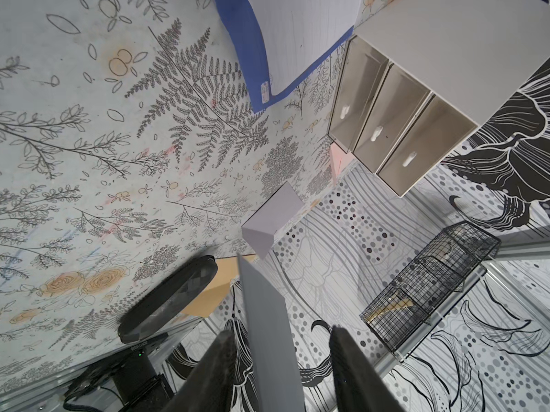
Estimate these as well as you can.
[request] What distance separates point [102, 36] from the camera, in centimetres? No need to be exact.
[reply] approximately 11 cm
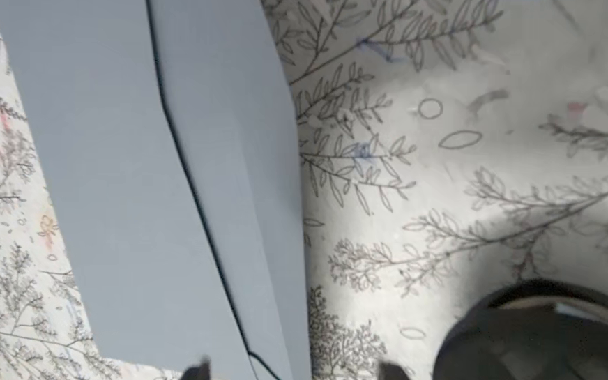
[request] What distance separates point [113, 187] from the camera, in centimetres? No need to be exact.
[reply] approximately 20 cm
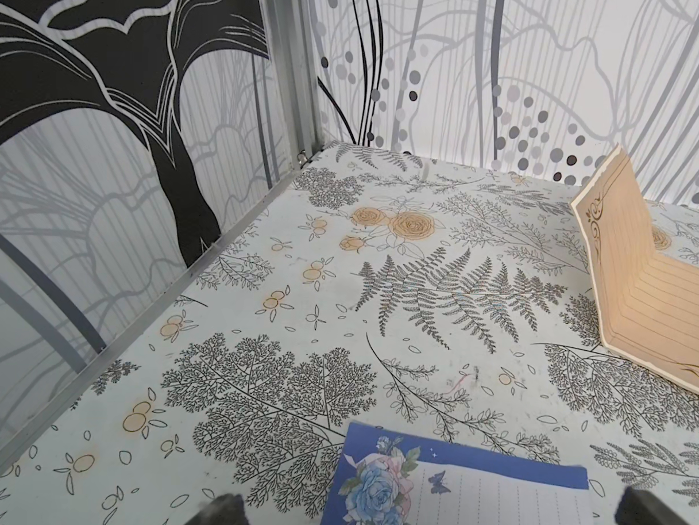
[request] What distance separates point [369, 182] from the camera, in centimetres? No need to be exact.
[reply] approximately 41 cm
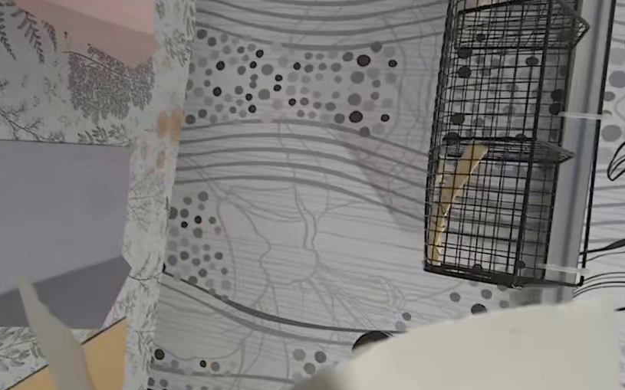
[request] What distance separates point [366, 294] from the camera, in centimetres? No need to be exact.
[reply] approximately 68 cm
